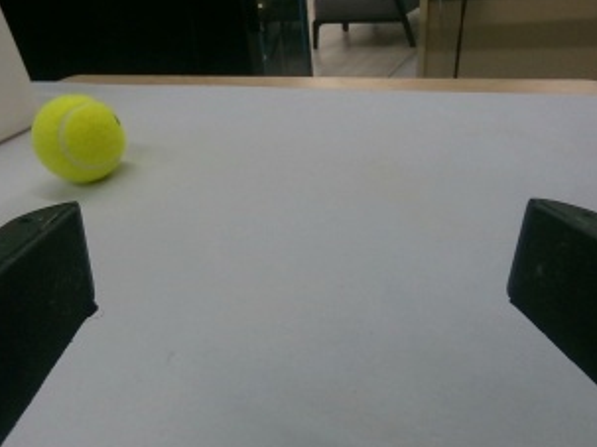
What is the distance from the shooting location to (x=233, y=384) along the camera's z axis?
164mm

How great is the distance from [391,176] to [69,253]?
0.749 feet

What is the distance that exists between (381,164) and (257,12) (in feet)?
5.040

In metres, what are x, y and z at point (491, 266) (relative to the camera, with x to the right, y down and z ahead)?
(0.087, 0.020, 0.199)

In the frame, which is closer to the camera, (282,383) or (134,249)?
(282,383)

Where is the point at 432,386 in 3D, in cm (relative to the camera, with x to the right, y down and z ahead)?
(4.7, 5.8, 15.4)

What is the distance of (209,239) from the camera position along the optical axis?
0.807 ft

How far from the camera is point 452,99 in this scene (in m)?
0.372

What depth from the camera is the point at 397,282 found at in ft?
0.649

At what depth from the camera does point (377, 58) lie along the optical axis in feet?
7.989

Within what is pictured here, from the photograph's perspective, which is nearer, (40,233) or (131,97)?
(40,233)

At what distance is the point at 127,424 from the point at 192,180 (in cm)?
19.2

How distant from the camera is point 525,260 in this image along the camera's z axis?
0.090 meters

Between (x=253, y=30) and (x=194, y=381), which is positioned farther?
(x=253, y=30)

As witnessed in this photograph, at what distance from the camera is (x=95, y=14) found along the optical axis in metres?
1.080

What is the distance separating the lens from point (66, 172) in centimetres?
30.2

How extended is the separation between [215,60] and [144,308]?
4.959ft

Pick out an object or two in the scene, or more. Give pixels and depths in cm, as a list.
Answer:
- ball (79,138): 29.2 cm
